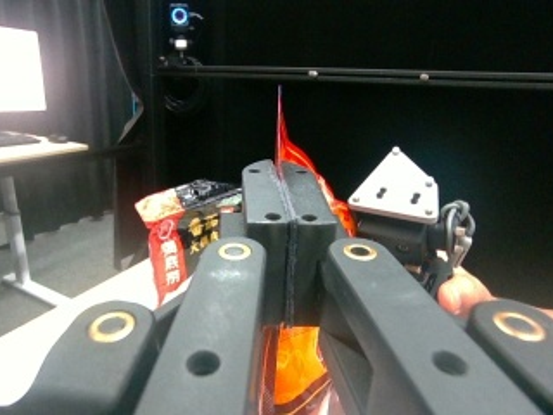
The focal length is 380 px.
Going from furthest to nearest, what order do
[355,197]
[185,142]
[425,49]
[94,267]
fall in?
[94,267] > [185,142] > [425,49] > [355,197]

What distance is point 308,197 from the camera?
10.4cm

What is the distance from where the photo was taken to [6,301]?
1662 millimetres

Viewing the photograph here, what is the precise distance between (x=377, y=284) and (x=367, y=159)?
45.27 inches

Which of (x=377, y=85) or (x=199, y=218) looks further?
(x=377, y=85)

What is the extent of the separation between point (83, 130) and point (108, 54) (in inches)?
21.73

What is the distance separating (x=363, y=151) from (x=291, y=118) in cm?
26.8

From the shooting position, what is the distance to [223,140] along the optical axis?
4.675 feet

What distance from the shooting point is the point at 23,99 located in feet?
5.169

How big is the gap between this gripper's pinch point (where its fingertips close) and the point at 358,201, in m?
0.158

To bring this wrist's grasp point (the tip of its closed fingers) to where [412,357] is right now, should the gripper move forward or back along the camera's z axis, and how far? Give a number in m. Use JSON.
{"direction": "back", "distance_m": 0.054}

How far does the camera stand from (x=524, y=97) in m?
0.978

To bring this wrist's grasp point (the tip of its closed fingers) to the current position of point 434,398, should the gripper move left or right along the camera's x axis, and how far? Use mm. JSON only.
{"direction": "right", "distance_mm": 22}

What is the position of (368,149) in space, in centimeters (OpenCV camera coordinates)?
(28.0, -17.7, 116.9)

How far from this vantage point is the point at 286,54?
4.032 ft

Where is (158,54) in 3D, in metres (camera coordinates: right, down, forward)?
(-0.446, -0.576, 1.380)

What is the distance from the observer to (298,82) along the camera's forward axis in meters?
1.224

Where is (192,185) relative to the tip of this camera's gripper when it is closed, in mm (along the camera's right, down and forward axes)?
(-103, -23, 361)

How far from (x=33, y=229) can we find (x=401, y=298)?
8.829 feet

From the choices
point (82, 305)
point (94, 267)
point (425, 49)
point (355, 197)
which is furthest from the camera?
point (94, 267)

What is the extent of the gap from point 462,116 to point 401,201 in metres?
0.934

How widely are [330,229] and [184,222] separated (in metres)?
0.396

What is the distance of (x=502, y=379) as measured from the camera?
0.050 meters

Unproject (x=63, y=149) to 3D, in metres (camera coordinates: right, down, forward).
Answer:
(-0.781, -0.212, 1.317)

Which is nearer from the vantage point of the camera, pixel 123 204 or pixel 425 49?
pixel 425 49

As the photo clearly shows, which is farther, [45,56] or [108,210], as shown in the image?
[108,210]

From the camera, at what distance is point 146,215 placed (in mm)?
418
